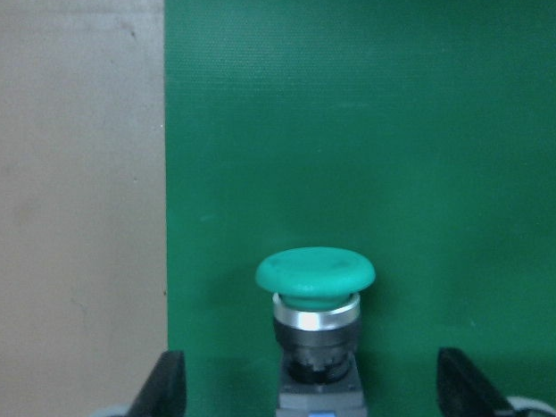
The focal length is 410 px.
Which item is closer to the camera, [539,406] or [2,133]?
[539,406]

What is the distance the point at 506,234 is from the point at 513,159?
2.7 cm

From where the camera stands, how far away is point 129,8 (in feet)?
0.75

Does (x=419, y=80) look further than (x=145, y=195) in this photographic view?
No

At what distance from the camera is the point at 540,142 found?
146 mm

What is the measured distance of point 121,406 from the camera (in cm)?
24.1

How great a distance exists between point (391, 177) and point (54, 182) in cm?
19.4

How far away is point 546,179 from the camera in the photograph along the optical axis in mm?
147

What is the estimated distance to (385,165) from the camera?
0.15m

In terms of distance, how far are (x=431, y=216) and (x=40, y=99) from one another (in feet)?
0.73

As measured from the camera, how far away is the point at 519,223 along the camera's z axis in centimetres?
14.9

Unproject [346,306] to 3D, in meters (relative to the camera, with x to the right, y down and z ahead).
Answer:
(0.025, 0.035, 0.148)

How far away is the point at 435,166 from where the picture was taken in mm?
150

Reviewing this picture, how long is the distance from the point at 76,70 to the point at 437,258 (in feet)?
0.71

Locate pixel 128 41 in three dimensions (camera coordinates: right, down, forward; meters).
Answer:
(-0.083, -0.093, 0.230)

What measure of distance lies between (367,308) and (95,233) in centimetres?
16.6

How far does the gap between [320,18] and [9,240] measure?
0.22 metres

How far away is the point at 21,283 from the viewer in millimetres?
249

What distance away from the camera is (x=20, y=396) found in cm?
25.5

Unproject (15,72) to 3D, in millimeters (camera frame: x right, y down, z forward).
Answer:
(-152, -79, 239)

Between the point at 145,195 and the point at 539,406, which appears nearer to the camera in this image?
the point at 539,406
